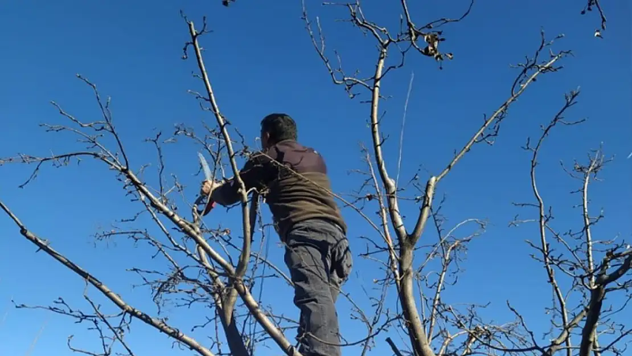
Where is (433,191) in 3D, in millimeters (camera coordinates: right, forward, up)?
(532, 2926, -62)

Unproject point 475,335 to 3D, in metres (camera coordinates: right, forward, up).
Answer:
(0.69, 2.78, -0.68)

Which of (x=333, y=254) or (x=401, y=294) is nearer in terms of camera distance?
(x=401, y=294)

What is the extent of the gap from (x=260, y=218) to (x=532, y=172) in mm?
1657

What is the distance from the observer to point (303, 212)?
11.3 feet

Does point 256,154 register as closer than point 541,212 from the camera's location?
Yes

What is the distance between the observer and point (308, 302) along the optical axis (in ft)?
10.2

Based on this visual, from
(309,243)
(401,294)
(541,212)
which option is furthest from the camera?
(541,212)

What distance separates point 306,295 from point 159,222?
80 centimetres

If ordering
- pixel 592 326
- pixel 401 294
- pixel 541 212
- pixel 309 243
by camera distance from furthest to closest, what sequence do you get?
pixel 541 212, pixel 309 243, pixel 401 294, pixel 592 326

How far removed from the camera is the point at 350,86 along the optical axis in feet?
10.1

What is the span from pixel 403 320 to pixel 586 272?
0.81 m

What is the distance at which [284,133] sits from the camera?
3.91 meters

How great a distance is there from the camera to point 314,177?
12.1 ft

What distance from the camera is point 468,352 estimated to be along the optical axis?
3.20 m

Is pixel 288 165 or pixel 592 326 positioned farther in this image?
pixel 288 165

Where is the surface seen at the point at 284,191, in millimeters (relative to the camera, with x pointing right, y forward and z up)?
(-173, 3523, -72)

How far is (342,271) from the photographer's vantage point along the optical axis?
348 centimetres

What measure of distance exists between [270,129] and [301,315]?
128cm

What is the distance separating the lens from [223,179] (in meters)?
3.38

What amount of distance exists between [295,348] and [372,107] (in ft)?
3.79

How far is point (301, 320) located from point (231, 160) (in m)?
0.85

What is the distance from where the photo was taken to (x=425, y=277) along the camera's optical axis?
354cm
